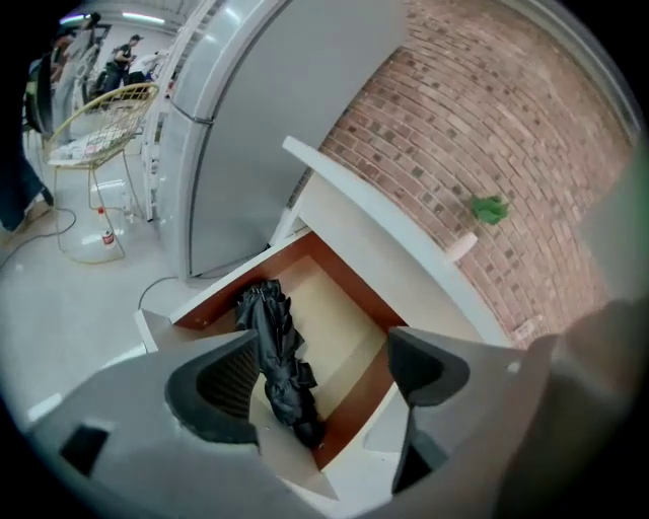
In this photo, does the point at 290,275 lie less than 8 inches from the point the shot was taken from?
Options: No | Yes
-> No
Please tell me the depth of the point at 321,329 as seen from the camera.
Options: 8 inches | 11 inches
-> 11 inches
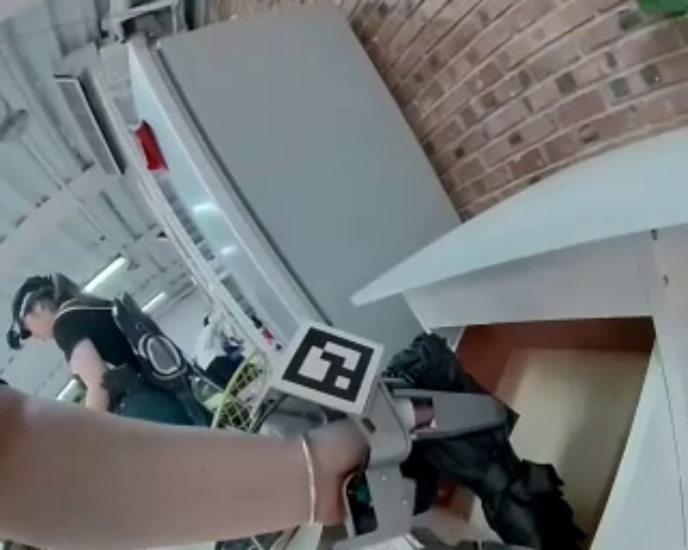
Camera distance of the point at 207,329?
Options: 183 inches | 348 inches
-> 183 inches
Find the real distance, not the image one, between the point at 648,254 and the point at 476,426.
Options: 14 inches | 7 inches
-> 7 inches
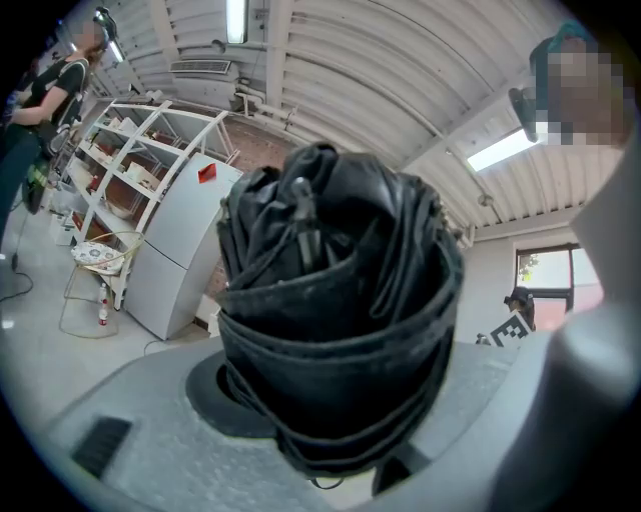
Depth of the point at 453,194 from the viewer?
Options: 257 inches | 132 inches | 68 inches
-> 68 inches
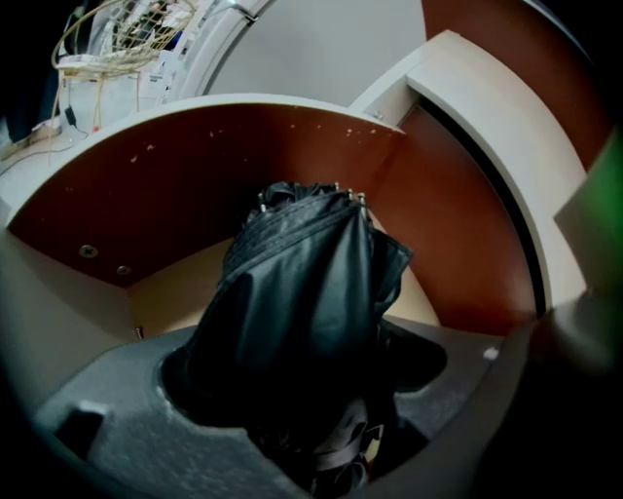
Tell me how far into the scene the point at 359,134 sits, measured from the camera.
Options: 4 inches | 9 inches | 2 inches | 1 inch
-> 4 inches
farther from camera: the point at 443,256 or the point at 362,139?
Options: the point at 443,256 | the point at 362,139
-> the point at 443,256
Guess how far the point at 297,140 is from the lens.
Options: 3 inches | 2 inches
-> 3 inches
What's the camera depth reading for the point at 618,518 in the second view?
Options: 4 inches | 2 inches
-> 4 inches
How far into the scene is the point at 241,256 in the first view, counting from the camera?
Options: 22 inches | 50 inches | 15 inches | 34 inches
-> 34 inches
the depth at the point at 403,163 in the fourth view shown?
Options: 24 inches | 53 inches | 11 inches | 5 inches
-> 5 inches
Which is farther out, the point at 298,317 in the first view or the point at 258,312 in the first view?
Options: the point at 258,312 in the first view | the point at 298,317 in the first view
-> the point at 298,317 in the first view
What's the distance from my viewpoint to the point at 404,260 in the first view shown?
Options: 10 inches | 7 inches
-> 7 inches
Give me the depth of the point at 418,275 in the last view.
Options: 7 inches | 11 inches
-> 7 inches
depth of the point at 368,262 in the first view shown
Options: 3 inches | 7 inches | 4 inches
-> 7 inches
